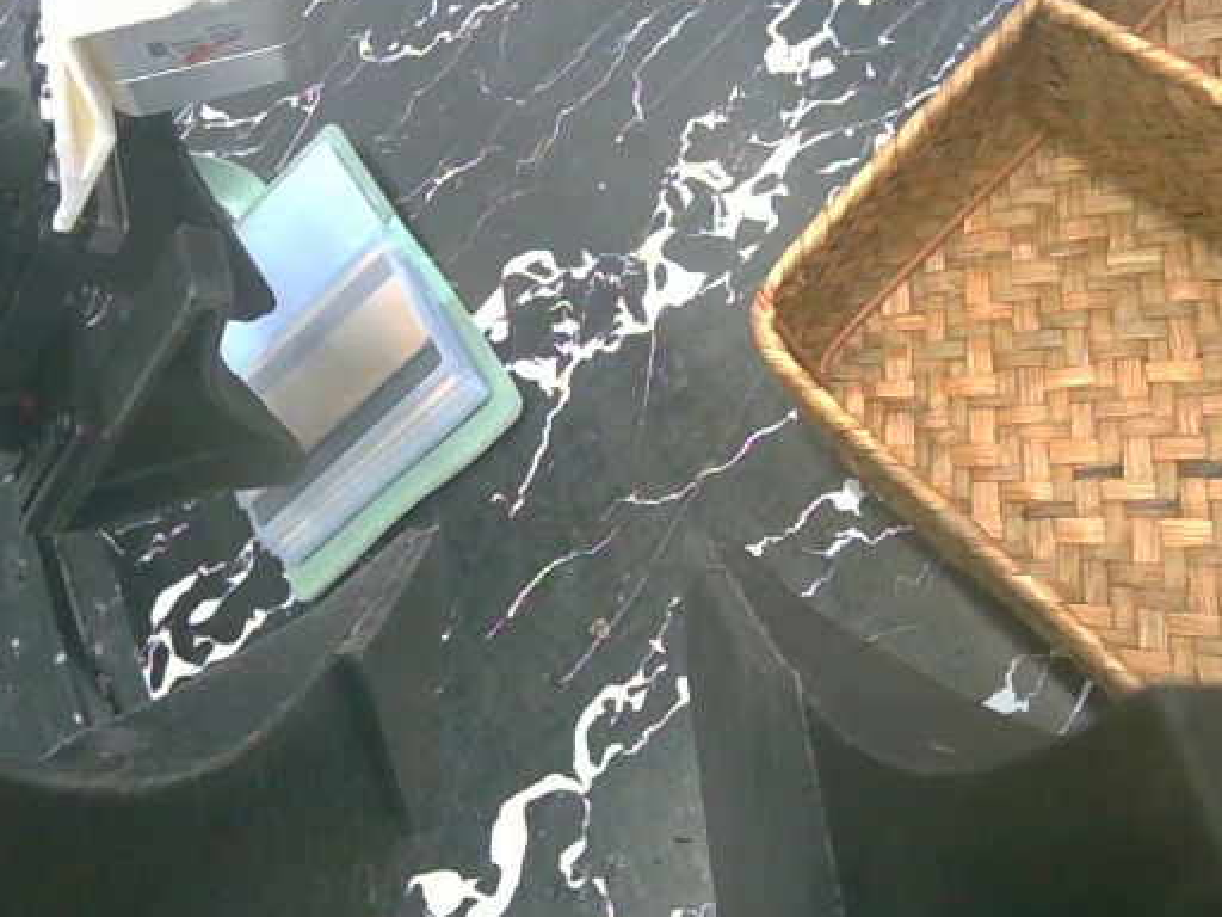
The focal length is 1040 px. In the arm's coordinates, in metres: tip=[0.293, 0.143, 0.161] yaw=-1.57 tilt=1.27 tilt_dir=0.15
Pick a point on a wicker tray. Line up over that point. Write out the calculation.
Wicker tray: at (1201, 392)
Where the gripper would land: (805, 663)
Gap right in the image ≈ 0.103 m
Gap up in the image ≈ 0.057 m
Image right, in the arm's axes = (cos(yaw), sin(yaw)) = (cos(-1.57), sin(-1.57)) = (0.001, -1.000)
Image up, in the arm's axes = (-sin(yaw), cos(yaw)) = (1.000, 0.001)
Move = gap right · image right + gap up · image up = 0.103 · (0.001, -1.000) + 0.057 · (1.000, 0.001) = (0.057, -0.103) m
New position = tip + move = (0.293, 0.143) + (0.057, -0.103) = (0.350, 0.040) m
Distance to move = √(0.057² + (-0.103)²) = 0.118 m
Lined up already (within 0.02 m)? 0.118 ≥ 0.02, so no
